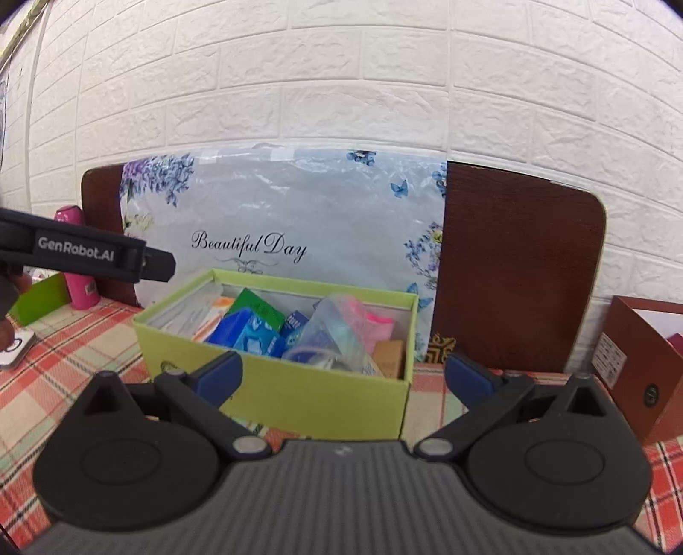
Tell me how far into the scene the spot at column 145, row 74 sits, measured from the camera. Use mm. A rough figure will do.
~366 mm
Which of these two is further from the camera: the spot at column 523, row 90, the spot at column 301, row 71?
The spot at column 301, row 71
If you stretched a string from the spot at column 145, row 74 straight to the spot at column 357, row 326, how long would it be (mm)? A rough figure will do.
~509 mm
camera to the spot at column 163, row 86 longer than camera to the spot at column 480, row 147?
Yes
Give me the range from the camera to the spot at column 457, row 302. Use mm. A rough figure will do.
~357 mm
